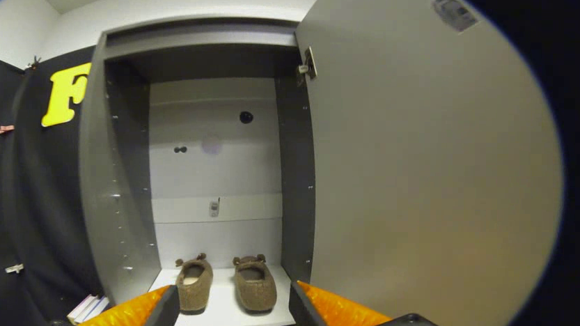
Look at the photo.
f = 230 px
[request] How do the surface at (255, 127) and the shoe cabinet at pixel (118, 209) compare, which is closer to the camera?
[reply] shoe cabinet at pixel (118, 209)
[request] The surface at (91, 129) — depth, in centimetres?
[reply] 24.8
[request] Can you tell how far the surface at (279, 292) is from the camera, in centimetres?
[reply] 41.0
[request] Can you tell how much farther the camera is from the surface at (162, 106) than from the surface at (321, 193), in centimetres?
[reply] 17.1
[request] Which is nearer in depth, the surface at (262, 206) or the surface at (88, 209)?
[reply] surface at (88, 209)
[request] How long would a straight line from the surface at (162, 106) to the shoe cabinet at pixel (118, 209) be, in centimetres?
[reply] 34.0
